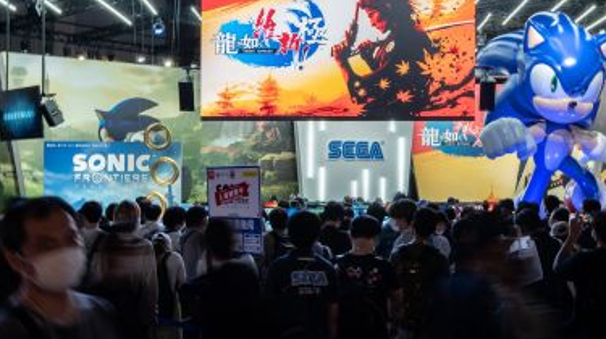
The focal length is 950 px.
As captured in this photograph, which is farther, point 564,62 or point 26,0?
point 26,0

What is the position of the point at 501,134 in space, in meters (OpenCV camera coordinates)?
(3.29, -0.57, 15.61)

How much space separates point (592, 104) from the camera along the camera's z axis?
15.3 m

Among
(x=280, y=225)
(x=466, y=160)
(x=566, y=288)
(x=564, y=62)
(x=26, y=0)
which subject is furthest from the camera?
(x=466, y=160)

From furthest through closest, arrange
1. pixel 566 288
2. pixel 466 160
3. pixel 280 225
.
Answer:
pixel 466 160 > pixel 280 225 > pixel 566 288

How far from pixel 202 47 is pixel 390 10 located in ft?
10.8

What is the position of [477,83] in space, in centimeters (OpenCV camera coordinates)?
(318, -157, 1719)

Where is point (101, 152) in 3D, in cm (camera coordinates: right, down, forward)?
(-270, -23, 1286)

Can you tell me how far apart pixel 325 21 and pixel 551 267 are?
957cm

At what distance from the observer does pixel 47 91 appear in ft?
69.2

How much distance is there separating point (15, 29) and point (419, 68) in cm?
1668

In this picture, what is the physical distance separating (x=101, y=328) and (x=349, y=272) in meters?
3.10

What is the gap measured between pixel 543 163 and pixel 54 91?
11131 mm

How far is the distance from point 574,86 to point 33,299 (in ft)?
44.7

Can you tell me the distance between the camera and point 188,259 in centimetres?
778

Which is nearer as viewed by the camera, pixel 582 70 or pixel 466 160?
pixel 582 70

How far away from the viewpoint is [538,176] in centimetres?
1541

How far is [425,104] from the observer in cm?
1613

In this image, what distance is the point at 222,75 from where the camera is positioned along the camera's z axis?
16438mm

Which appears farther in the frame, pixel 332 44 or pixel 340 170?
pixel 340 170

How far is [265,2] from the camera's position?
16388 millimetres

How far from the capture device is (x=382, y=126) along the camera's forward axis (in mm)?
22024

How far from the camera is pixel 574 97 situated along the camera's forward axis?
1512cm
